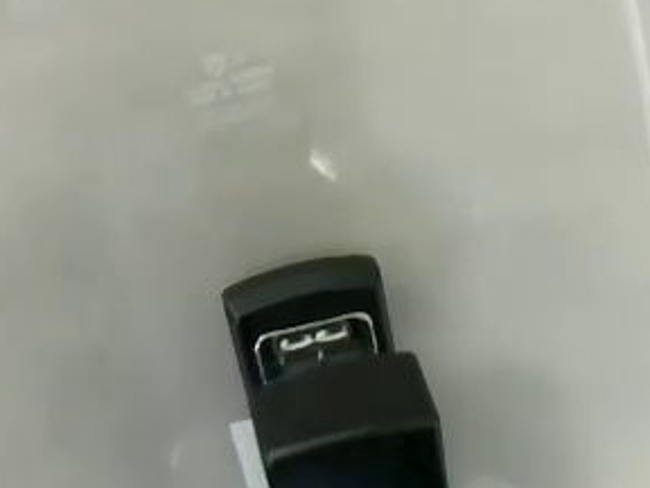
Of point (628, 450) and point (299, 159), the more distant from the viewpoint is point (628, 450).
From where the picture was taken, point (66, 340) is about 0.16 m away.
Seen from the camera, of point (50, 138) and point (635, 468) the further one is point (635, 468).
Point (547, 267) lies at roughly 0.18 m from the camera.
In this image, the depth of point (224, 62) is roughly 0.16 m.
